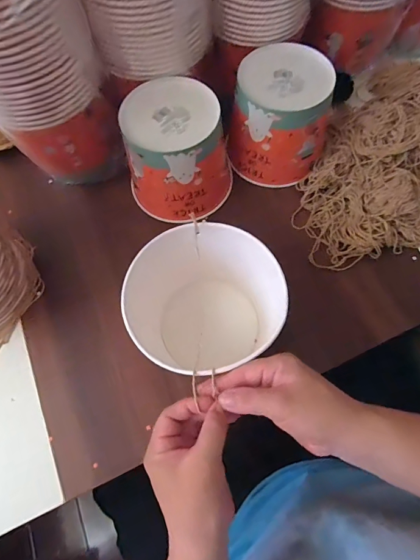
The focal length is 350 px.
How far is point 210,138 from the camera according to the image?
17.25 inches

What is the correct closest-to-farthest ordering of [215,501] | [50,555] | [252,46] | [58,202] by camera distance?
[215,501], [252,46], [58,202], [50,555]

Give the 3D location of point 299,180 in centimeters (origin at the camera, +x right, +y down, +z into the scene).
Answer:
(14.2, -15.7, 54.5)

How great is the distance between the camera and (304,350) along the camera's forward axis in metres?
0.466

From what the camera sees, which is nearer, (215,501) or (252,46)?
(215,501)

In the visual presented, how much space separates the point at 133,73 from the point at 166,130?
9.0 centimetres

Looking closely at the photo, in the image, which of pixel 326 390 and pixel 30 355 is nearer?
pixel 326 390

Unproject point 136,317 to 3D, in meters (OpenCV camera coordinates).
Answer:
(-0.095, 0.048, 0.450)

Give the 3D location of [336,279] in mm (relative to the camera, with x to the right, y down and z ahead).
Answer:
(178, 0, 486)

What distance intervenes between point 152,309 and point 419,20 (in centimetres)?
66.2

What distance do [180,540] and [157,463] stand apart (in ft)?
0.183

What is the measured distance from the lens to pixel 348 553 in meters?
0.285

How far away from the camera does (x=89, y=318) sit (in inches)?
19.43

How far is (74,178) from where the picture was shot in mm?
570

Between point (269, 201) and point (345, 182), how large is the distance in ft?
0.384

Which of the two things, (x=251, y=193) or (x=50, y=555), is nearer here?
(x=251, y=193)

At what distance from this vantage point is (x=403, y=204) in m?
0.468

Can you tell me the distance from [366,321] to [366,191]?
0.189 metres

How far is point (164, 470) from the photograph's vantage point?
28.8 centimetres

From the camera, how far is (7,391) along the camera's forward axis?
0.459 meters

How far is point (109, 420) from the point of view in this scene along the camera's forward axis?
442 mm

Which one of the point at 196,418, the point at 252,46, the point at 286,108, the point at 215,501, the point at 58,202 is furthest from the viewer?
the point at 58,202

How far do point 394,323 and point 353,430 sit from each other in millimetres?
242
